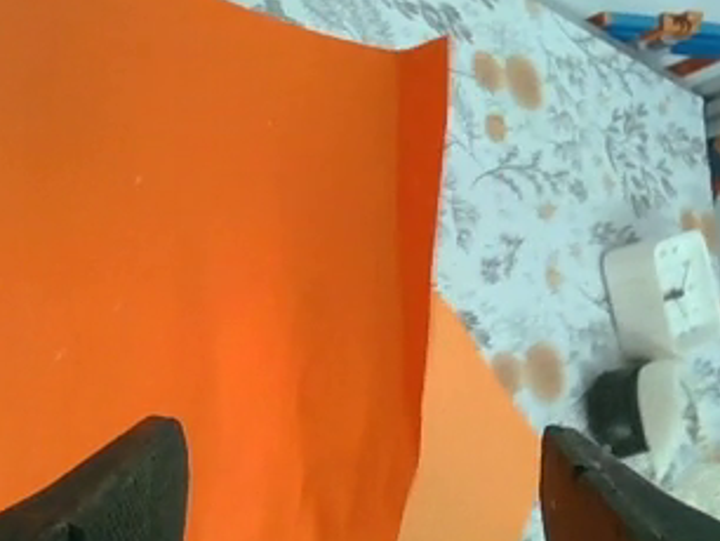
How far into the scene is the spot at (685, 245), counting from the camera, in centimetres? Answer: The spot at (685, 245) sits about 67.8 cm away.
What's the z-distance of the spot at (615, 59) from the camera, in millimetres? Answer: 744 mm.
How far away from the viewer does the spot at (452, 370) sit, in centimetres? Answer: Roughly 53.3 cm from the viewpoint.
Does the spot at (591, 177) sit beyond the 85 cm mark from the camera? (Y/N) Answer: N
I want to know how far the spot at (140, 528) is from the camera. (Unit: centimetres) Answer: Roughly 11.9 cm from the viewpoint.
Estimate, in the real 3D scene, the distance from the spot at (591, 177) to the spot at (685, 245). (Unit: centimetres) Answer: The distance is about 8.5 cm.
